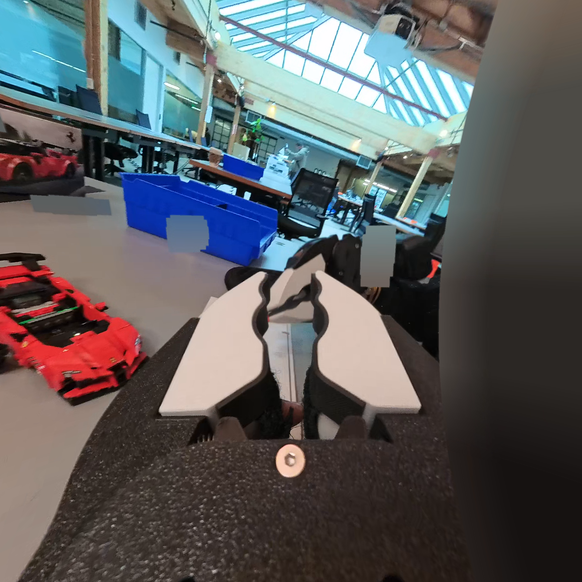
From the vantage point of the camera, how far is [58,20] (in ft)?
12.798

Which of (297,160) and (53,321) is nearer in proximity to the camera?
(53,321)

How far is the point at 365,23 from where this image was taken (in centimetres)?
320.4

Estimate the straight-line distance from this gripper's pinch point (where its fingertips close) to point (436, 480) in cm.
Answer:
11.1

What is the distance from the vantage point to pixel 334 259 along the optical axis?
283mm

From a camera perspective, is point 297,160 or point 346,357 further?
point 297,160

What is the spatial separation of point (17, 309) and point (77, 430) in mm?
140

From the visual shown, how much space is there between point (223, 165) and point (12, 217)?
69.29 inches

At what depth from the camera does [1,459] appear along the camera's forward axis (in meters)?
0.144

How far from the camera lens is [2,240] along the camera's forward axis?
0.330 m

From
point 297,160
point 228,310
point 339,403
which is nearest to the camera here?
point 339,403

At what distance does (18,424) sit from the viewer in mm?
160

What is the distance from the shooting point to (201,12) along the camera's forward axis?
4832mm

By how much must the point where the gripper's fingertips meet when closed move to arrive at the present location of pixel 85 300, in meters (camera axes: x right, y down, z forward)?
(-0.202, 0.018, 0.096)

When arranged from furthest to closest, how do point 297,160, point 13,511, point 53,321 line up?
point 297,160
point 53,321
point 13,511

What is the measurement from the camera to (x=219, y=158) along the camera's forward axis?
5.729 feet

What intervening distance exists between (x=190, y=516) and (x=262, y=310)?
0.067 meters

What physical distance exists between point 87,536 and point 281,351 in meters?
0.272

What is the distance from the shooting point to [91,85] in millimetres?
3447

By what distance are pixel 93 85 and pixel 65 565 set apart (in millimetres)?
5280

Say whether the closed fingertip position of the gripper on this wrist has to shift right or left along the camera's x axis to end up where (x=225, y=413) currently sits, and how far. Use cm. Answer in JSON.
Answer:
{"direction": "left", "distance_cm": 1.7}

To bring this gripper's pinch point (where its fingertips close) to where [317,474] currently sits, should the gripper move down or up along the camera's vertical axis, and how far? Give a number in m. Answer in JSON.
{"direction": "down", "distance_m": 0.045}

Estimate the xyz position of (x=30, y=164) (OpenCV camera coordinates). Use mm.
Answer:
(-502, -244, 470)

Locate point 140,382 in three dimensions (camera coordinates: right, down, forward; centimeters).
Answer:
(-4.3, 2.6, 7.0)

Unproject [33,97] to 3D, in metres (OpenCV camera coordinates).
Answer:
(-2.229, -1.680, 2.116)

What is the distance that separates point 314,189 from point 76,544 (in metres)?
2.897

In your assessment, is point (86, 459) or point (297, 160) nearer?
point (86, 459)
